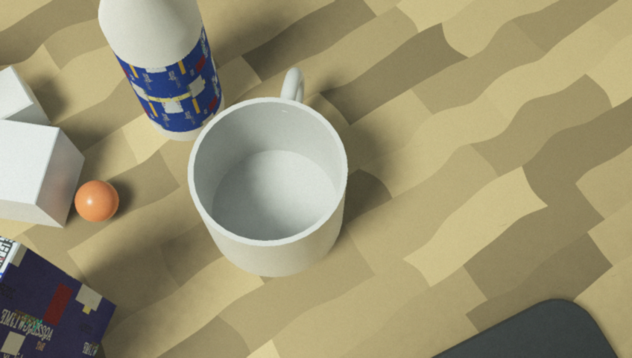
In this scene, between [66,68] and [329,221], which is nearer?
[329,221]

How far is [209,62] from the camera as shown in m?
0.424

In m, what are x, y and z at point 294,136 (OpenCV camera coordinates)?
(-0.014, -0.028, 0.444)

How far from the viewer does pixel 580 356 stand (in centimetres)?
41.7

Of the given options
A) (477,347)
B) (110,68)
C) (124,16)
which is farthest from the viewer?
(110,68)

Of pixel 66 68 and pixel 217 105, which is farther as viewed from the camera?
pixel 66 68

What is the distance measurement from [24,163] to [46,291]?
0.377 feet

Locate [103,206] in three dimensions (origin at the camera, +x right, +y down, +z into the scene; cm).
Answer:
(-13.5, 1.8, 43.8)

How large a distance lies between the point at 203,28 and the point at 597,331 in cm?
30.0

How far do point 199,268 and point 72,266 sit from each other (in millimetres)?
83

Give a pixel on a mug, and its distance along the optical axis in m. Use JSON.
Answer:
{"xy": [270, 182], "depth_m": 0.464}

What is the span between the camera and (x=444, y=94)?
49.1 cm

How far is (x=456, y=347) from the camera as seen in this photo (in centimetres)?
41.9

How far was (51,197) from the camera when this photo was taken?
0.431m

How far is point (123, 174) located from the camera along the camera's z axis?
0.470 m

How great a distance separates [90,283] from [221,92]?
15.5 cm

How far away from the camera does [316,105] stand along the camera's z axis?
1.602 feet

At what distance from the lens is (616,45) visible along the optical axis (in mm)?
505
